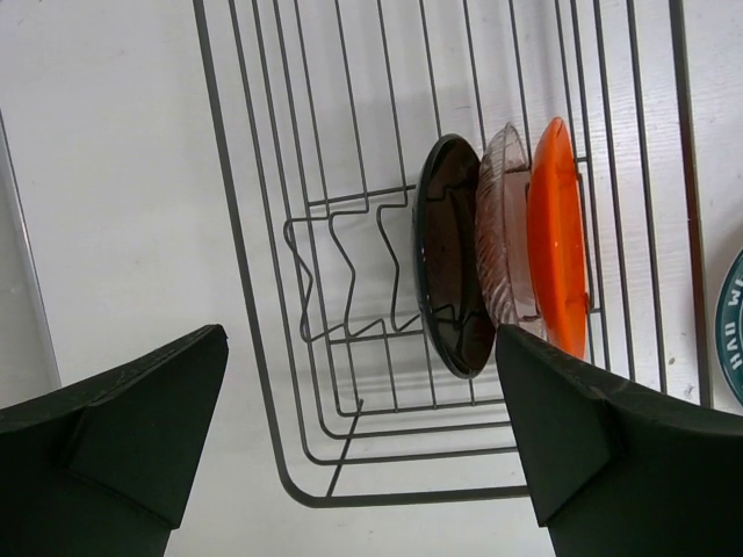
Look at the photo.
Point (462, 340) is 10.3 cm above the table.
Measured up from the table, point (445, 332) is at 11.8 cm.
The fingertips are 22.0 cm off the table.
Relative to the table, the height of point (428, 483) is 0.0 cm.
